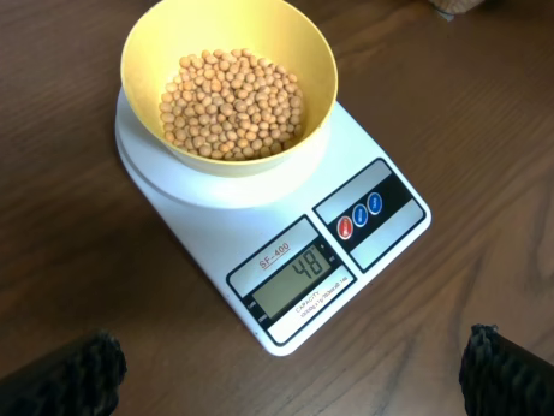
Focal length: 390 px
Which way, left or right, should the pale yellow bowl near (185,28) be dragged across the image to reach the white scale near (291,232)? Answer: right
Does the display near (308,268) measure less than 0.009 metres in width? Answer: no
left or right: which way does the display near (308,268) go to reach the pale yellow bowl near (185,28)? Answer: left
